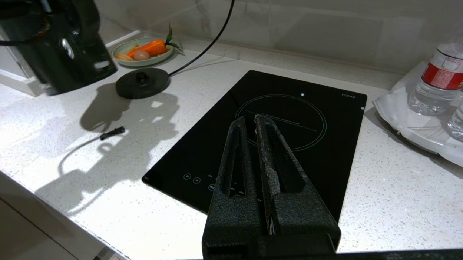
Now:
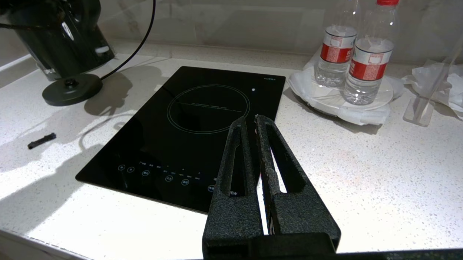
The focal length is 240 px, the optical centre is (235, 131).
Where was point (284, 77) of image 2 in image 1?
[365, 96]
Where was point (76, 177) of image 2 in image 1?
[142, 179]
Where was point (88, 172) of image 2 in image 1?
[153, 175]
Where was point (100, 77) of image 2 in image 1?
[168, 73]
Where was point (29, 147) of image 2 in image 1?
[101, 138]
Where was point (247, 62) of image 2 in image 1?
[322, 73]
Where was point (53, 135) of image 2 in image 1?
[122, 129]
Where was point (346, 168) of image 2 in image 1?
[451, 224]
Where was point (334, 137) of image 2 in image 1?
[433, 180]
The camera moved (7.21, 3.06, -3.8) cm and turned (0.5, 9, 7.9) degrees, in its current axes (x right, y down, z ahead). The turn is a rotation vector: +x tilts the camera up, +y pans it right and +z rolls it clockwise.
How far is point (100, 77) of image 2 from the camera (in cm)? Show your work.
Match in image 1: (168, 73)
Lens distortion: small
Without the rotation = (168, 73) rotated by (-0.5, -9, -7.9) degrees = (118, 85)
Disparity in x = 118 − 100 = 18 px
Pixels from centre = 118 − 235 = -117 px
Depth = (focal length × move right − pixels from centre × move ahead) ÷ disparity = (240 × 7.21 − (-117) × (-3.8)) ÷ 18 = (1730.4 − 444.6) ÷ 18 = 1285.8 ÷ 18 = 71.4 cm
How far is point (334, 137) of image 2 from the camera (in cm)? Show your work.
Match in image 1: (433, 180)
Lens distortion: small
Without the rotation = (433, 180) rotated by (-0.5, -9, -7.9) degrees = (381, 154)
Disparity in x = 381 − 334 = 47 px
Pixels from centre = 381 − 235 = 146 px
Depth = (focal length × move right − pixels from centre × move ahead) ÷ disparity = (240 × 7.21 − 146 × (-3.8)) ÷ 47 = (1730.4 − (-554.8)) ÷ 47 = 2285.2 ÷ 47 = 48.6 cm
